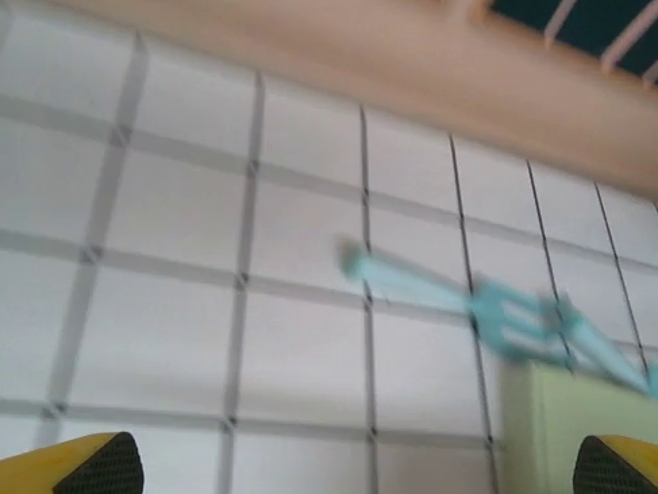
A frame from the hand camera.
How distant is point [157, 38] from point [615, 280]? Give it in cm. No need to be exact. Say it as you would aloud. -> Fifty centimetres.
How distant is point [577, 394] from point [204, 409]? Give it in cm. No need to be exact. Say it as you would aloud. -> Twenty-eight centimetres.
How distant is point [419, 270] from point [642, 331]? Give it in cm. No need to be exact. Say it as you would aloud. -> Twenty-six centimetres.
What's the depth to point [419, 270]? Give it in cm. No need to be exact. Say it as you would aloud. -> Forty-five centimetres.
In terms of depth, which comes first from the camera: point [577, 394] or point [615, 280]? -> Point [577, 394].
How far back from point [157, 38] is point [642, 331] along the optical axis? Give it in cm. No need to be exact. Say it as you would aloud. -> Seven centimetres.
